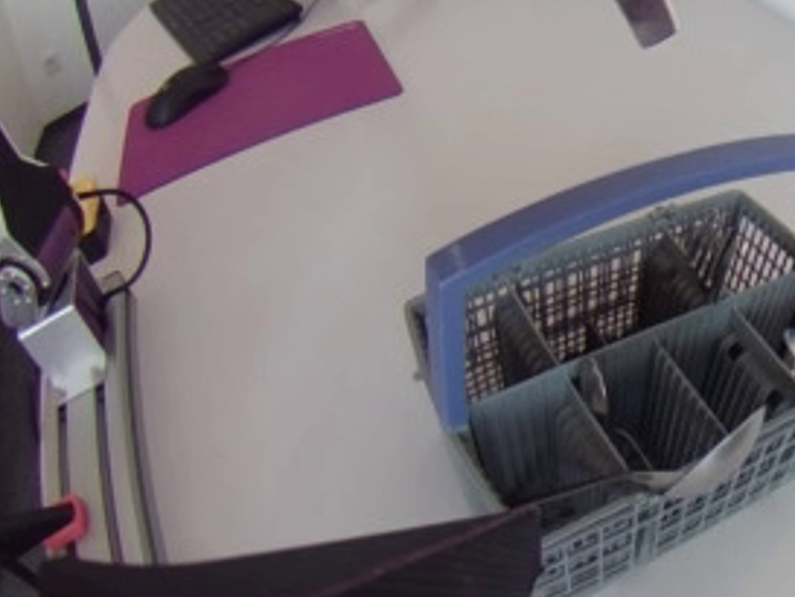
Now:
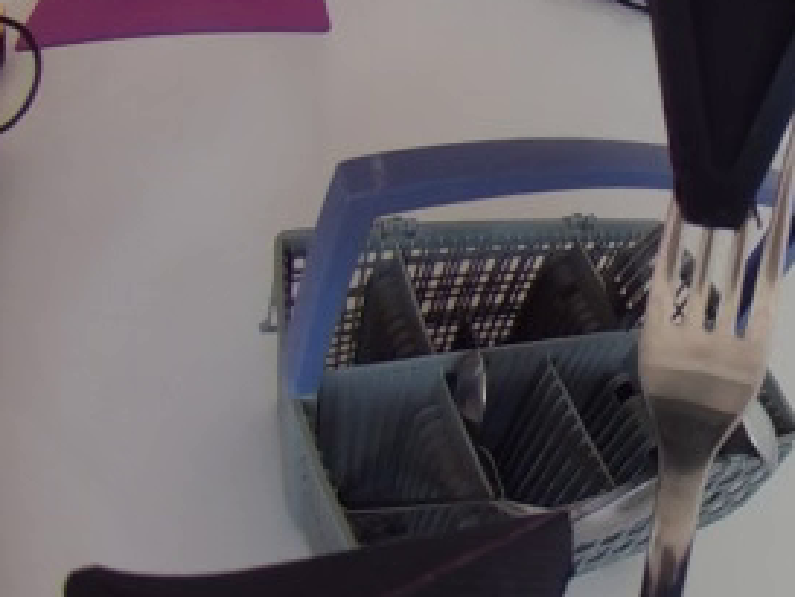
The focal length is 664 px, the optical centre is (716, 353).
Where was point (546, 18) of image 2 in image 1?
[602, 12]
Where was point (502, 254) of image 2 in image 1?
[602, 260]
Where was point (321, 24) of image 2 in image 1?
[393, 88]
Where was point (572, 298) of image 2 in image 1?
[674, 279]
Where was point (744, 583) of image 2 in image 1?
out of view
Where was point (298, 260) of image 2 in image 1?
[429, 318]
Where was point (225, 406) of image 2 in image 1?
[402, 446]
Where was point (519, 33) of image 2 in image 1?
[581, 34]
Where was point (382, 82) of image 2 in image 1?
[467, 124]
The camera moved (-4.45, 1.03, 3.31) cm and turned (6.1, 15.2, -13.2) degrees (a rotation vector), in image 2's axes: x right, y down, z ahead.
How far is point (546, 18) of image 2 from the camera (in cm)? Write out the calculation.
In image 1: (602, 12)
Lens distortion: too large to triangulate
Depth ≈ 77.4 cm
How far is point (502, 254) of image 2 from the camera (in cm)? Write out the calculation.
In image 1: (602, 260)
Lens distortion: too large to triangulate
Depth ≈ 31.5 cm
